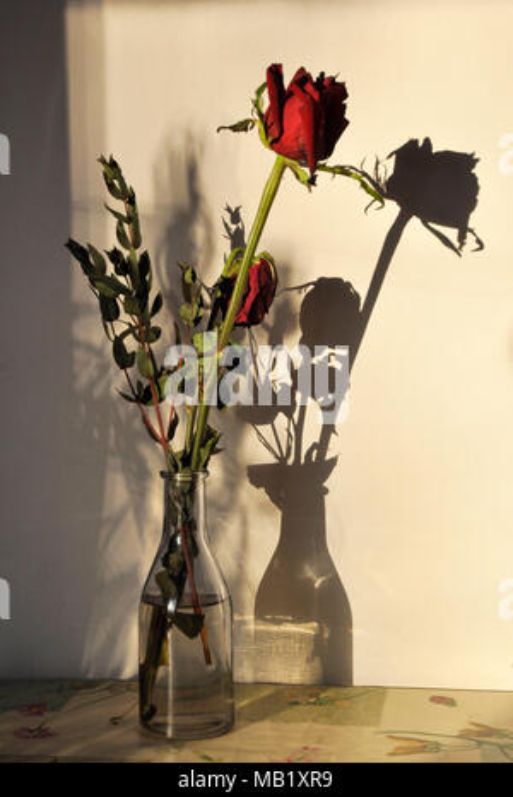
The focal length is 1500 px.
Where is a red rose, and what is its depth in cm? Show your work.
Location: (305, 115)
Edges: (296, 72), (312, 175)
Apparent size = √((312 - 296)² + (175 - 72)²) = 104 px
Actual size ≈ 7.1 cm
Distance from the camera = focal length × actual size / apparent size = 1500 × 7.1 / 104 = 102.4 cm
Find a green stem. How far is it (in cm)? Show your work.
Location: (240, 286)
Edges: (192, 467), (281, 156)
Apparent size = √((281 - 192)² + (467 - 156)²) = 323 px
Actual size ≈ 23.2 cm
Distance from the camera = focal length × actual size / apparent size = 1500 × 23.2 / 323 = 107.7 cm
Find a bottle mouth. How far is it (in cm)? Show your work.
Location: (185, 476)
Edges: (161, 476), (207, 474)
Apparent size = √((207 - 161)² + (476 - 474)²) = 46 px
Actual size ≈ 3.3 cm
Distance from the camera = focal length × actual size / apparent size = 1500 × 3.3 / 46 = 107.6 cm
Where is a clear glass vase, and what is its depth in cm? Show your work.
Location: (187, 626)
Edges: (183, 476), (187, 736)
Apparent size = √((187 - 183)² + (736 - 476)²) = 260 px
Actual size ≈ 18.6 cm
Distance from the camera = focal length × actual size / apparent size = 1500 × 18.6 / 260 = 107.3 cm
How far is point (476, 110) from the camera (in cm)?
116.4
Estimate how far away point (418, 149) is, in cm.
117.3
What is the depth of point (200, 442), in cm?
109.4
